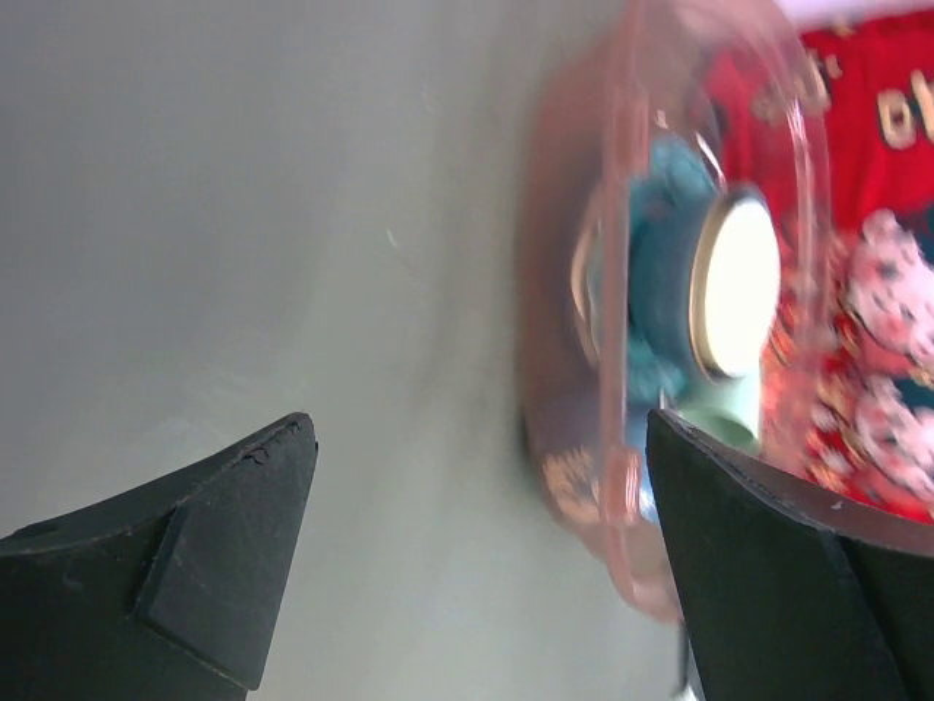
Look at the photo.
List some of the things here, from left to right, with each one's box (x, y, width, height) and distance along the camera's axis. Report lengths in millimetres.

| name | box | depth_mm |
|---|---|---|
| clear plastic bin | [518, 0, 314, 621] | 382 |
| light green cup | [673, 369, 89, 85] | 468 |
| red patterned fabric | [708, 10, 226, 511] | 620 |

